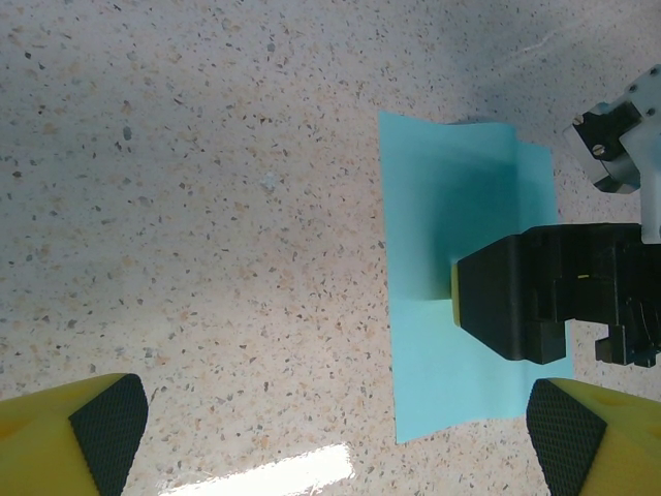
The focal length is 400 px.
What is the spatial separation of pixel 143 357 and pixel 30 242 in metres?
0.059

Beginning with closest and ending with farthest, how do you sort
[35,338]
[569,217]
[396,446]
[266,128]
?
[35,338], [266,128], [396,446], [569,217]

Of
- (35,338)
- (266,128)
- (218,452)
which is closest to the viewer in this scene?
(35,338)

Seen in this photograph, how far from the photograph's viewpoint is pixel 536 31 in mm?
335

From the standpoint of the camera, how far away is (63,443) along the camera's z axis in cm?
6.8

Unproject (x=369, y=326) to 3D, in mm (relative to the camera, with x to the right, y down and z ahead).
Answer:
(21, 43, 218)

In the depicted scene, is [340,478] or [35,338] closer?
[35,338]

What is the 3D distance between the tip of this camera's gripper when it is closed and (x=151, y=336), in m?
0.101

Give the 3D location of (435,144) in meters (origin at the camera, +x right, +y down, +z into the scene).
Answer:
(0.068, -0.066, 0.259)

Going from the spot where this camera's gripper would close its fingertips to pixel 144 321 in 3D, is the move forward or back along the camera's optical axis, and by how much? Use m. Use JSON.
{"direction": "forward", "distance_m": 0.068}

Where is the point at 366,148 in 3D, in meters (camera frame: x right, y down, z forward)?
(0.020, -0.056, 0.228)

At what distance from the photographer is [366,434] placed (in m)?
0.211

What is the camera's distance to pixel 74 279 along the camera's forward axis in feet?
0.493

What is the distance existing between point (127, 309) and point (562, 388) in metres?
0.149

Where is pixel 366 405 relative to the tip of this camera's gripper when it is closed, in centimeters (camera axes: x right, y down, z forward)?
(1.8, 4.9, 11.9)

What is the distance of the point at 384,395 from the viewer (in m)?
0.219

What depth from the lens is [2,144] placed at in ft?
0.468

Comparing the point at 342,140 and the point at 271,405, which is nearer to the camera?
the point at 271,405

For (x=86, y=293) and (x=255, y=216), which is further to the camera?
(x=255, y=216)

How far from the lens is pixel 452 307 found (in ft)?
0.761

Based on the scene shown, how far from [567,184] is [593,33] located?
17.3cm

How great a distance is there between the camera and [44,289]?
14.5 centimetres

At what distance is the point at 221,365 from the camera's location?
0.576 feet

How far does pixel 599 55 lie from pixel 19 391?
0.511 metres

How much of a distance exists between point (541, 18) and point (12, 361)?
16.83 inches

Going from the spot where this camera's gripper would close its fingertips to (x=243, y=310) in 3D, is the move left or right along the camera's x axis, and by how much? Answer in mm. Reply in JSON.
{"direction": "left", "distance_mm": 41}
